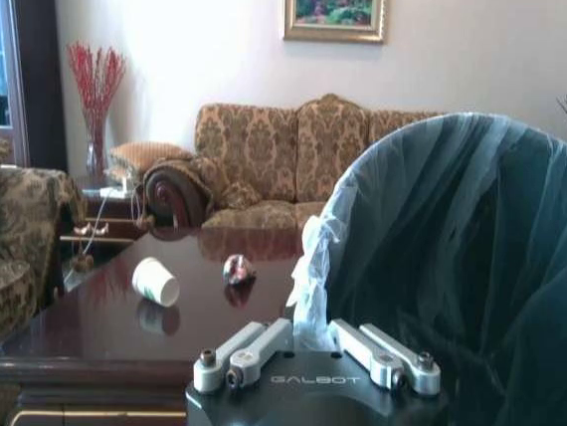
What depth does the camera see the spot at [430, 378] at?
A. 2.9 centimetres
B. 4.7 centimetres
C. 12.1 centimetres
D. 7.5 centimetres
C. 12.1 centimetres
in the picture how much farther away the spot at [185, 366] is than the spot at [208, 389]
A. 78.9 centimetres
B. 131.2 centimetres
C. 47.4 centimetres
C. 47.4 centimetres
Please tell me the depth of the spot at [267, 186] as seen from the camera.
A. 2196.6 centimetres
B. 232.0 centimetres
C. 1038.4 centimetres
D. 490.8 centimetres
B. 232.0 centimetres
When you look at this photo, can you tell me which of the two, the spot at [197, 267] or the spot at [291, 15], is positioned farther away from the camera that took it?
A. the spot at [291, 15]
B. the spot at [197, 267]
A. the spot at [291, 15]
